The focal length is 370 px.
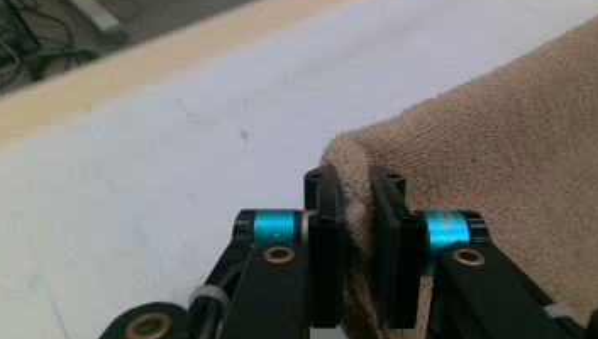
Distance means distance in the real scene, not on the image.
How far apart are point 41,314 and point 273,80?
0.702ft

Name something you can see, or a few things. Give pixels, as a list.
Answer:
- towel (551, 170)

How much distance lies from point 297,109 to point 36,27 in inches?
62.95

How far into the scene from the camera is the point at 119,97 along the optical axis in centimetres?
29.0

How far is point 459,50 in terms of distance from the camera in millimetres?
325

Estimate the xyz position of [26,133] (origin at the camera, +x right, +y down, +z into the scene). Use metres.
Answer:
(-0.194, -0.026, 0.270)

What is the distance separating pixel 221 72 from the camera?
0.306m

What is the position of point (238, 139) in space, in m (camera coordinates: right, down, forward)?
(-0.043, -0.021, 0.263)

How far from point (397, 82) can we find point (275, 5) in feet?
0.498

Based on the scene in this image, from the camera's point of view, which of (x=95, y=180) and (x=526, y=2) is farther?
(x=526, y=2)

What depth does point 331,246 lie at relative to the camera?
0.079 meters

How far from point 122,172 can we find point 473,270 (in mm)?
236

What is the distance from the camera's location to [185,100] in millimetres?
287

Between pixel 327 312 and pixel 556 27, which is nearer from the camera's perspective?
pixel 327 312

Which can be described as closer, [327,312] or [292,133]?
[327,312]

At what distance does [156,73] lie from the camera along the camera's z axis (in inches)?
12.08

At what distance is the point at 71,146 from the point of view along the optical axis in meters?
0.262

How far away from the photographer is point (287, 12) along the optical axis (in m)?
0.358
